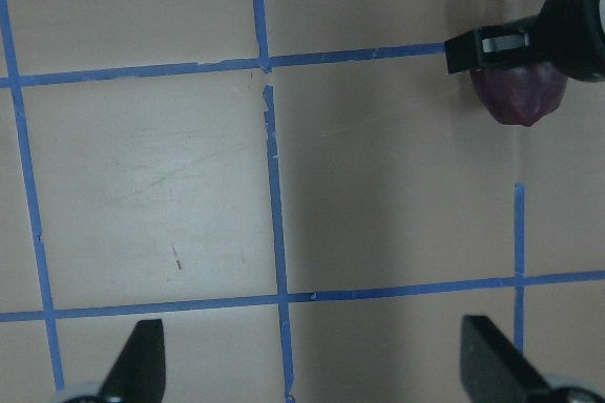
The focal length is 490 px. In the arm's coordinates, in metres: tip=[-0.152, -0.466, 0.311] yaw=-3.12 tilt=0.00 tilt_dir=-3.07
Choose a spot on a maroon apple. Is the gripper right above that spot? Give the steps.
Maroon apple: pixel (522, 93)
Going straight down, the gripper lands at: (285, 175)
Gap right in the image: about 0.197 m
Gap up in the image: about 0.074 m
Image right, in the arm's axes = (cos(yaw), sin(yaw)) = (cos(-3.12), sin(-3.12)) = (-1.000, -0.022)
Image up, in the arm's axes = (-sin(yaw), cos(yaw)) = (0.022, -1.000)
Move = gap right * image right + gap up * image up = 0.197 * (-1.000, -0.022) + 0.074 * (0.022, -1.000) = (-0.195, -0.078) m
New position = tip + move = (-0.152, -0.466) + (-0.195, -0.078) = (-0.347, -0.544) m
Distance to move = sqrt((-0.195)^2 + (-0.078)^2) = 0.210 m
Lined up (within 0.02 m)? 0.210 >= 0.02, so no
